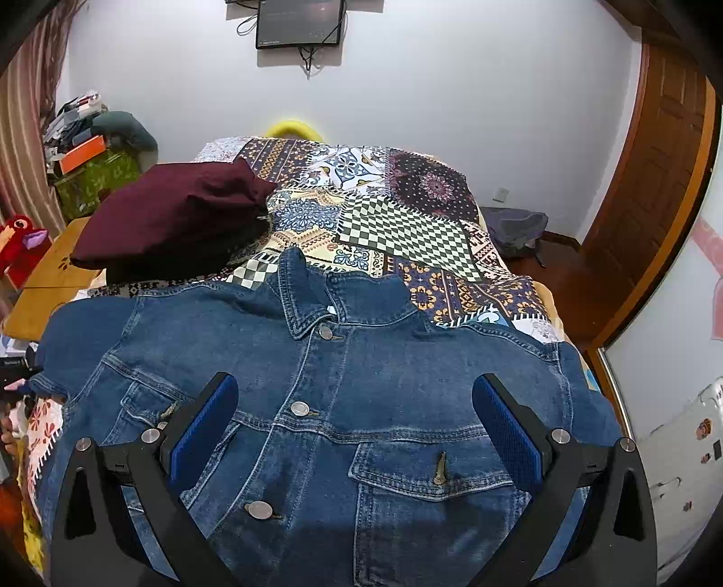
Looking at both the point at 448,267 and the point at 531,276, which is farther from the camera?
the point at 531,276

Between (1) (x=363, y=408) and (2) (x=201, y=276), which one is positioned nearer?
(1) (x=363, y=408)

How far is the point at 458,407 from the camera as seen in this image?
0.719 ft

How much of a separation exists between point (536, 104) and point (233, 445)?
1835 mm

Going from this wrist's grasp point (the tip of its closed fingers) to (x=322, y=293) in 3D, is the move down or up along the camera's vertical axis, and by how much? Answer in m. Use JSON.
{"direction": "up", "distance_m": 0.046}

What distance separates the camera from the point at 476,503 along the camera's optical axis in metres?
0.141

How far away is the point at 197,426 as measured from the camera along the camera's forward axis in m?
0.070

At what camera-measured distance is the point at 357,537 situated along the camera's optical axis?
0.134m

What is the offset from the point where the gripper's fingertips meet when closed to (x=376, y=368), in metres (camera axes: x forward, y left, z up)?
(0.149, -0.021, -0.032)

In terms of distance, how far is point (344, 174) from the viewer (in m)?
0.595

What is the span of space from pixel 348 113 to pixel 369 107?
0.362ft

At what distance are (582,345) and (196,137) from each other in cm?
229.2

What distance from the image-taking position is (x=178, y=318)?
29.0 cm

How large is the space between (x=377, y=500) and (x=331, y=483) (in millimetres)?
36

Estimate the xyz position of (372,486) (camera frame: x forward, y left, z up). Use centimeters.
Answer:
(16.5, -1.2, -13.0)

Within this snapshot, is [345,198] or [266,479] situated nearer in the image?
[266,479]

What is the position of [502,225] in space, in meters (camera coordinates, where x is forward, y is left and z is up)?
(1.308, -0.786, 0.404)

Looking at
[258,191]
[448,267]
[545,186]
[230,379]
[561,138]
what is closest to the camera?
[230,379]

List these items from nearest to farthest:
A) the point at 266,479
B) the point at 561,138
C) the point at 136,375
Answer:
the point at 266,479
the point at 136,375
the point at 561,138

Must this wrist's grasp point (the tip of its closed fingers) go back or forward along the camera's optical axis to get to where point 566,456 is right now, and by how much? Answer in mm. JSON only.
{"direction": "back", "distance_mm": 76}

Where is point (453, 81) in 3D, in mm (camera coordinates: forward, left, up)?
(1006, -485, 1092)

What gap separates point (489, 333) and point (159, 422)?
355mm

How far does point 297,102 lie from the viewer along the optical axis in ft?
3.641

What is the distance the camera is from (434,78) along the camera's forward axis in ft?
3.299

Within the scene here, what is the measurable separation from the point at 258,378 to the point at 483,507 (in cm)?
22.7

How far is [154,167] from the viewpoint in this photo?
0.428 m

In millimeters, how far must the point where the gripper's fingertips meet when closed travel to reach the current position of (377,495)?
104
